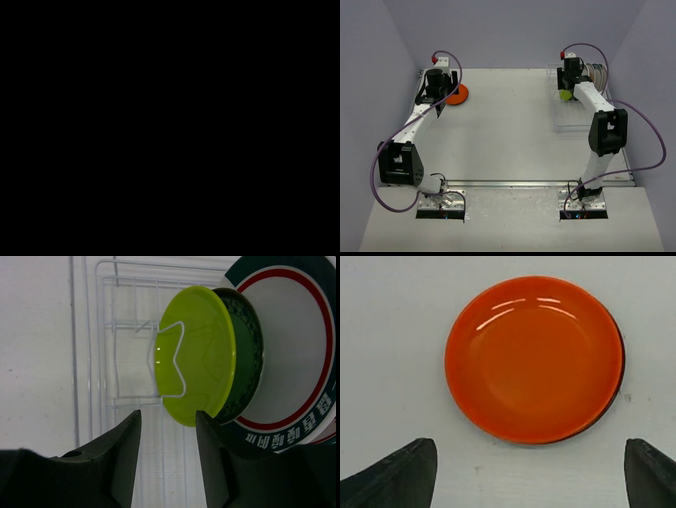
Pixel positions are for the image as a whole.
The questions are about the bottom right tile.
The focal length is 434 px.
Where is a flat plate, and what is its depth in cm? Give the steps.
Pixel: (533, 359)
Edges: (445, 360), (624, 360)
Apparent size = 624 - 445 = 179 px
Physical size ≈ 15.2 cm
Depth = focal length × physical size / apparent size = 434 × 15.2 / 179 = 36.9 cm
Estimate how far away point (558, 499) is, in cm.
35.4
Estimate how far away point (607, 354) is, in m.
0.368
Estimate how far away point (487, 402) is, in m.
0.368
